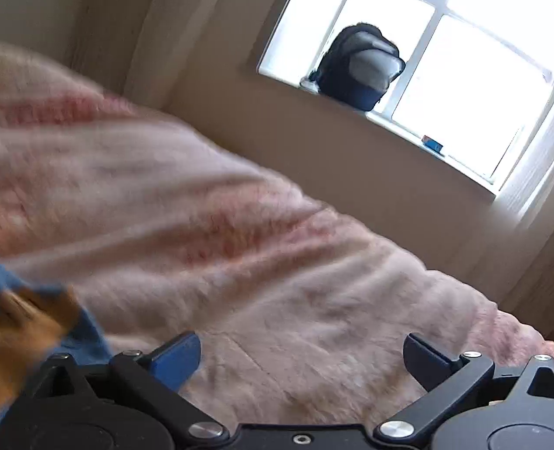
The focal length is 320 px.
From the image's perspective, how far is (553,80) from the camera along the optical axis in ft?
4.248

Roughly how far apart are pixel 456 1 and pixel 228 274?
2.331 m

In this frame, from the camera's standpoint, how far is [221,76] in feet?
4.848

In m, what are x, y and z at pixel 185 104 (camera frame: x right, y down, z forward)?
(-0.480, -0.632, 1.575)

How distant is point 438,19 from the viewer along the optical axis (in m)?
1.606

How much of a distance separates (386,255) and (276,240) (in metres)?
0.091

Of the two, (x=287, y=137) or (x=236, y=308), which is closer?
(x=236, y=308)

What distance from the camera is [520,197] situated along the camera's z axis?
107.0 cm

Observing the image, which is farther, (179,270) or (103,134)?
(103,134)

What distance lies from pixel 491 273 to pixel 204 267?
1.346 metres

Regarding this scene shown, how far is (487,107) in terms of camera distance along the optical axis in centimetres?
163.1

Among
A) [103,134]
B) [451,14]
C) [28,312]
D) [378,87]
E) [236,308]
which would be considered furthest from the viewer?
[451,14]

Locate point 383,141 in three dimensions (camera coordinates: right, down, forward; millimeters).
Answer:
(449, -366, 1324)

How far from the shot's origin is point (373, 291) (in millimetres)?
209

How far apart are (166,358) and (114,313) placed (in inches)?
2.48

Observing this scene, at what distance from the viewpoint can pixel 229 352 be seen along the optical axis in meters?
0.147

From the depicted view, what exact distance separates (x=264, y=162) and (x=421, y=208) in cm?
74.8

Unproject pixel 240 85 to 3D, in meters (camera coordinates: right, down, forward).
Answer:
(-0.184, -0.674, 1.464)

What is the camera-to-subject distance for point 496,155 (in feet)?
5.529

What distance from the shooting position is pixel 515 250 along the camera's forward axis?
107.5 centimetres

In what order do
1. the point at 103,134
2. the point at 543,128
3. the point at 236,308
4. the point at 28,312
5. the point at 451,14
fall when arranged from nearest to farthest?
the point at 28,312 < the point at 236,308 < the point at 103,134 < the point at 543,128 < the point at 451,14

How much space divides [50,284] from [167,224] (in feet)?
0.277

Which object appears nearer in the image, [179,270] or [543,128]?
[179,270]
